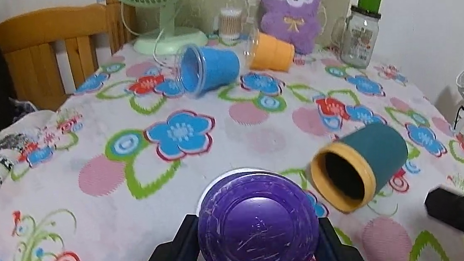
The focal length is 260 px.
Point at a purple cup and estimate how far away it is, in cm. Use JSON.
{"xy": [259, 232], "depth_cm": 10.1}
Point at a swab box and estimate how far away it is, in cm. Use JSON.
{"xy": [230, 21], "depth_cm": 56.6}
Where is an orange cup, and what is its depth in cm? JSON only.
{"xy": [273, 53], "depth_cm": 42.4}
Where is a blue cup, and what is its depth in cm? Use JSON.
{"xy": [208, 69], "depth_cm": 33.2}
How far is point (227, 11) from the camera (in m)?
0.552
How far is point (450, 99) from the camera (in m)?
0.756
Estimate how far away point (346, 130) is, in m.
0.338
